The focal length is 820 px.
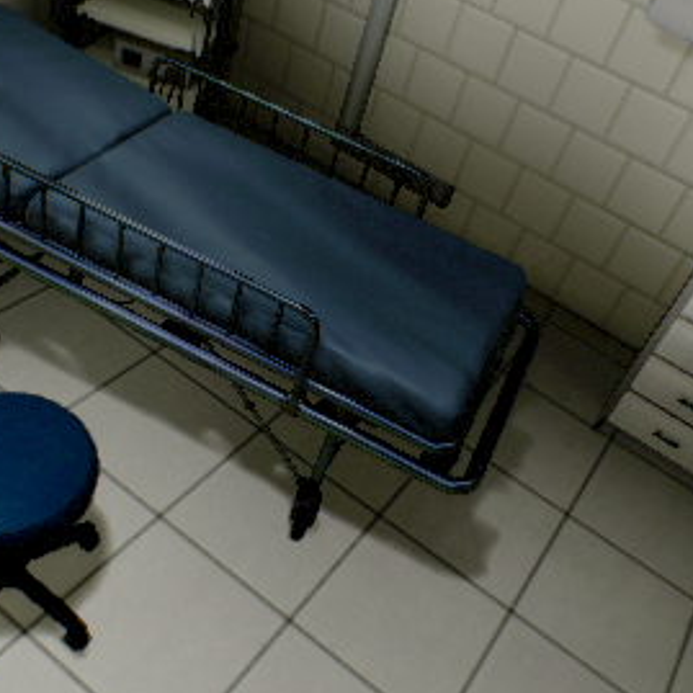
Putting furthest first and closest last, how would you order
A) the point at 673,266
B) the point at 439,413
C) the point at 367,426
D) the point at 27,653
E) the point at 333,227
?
the point at 673,266 > the point at 367,426 > the point at 333,227 > the point at 27,653 > the point at 439,413

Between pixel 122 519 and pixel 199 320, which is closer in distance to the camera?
pixel 199 320

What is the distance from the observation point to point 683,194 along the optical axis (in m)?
3.20

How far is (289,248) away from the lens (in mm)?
2268

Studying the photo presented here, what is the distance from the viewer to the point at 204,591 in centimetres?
236

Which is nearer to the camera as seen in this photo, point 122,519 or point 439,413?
point 439,413

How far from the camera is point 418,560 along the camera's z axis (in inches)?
104

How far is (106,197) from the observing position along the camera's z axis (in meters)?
2.21

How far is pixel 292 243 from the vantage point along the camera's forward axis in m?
2.29

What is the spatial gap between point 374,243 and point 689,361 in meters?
1.29

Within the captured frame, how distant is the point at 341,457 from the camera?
9.38ft

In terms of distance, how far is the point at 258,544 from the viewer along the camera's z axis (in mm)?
2519

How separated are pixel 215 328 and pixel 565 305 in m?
2.12

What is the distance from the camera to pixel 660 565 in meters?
2.88

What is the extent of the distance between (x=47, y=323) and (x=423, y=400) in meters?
1.62

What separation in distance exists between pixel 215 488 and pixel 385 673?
2.51ft

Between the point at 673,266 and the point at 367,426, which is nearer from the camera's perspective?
the point at 367,426

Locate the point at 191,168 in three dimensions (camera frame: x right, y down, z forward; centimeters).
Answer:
(-46, -53, 243)

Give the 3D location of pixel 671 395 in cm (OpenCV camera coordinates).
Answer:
(118, 18, 303)

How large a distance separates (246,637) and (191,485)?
529 millimetres

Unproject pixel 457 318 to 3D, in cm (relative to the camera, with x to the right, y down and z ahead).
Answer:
(30, -8, 222)

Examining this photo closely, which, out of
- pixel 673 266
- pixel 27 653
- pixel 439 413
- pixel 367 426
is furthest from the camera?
pixel 673 266

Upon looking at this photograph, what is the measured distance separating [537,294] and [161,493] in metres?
1.98
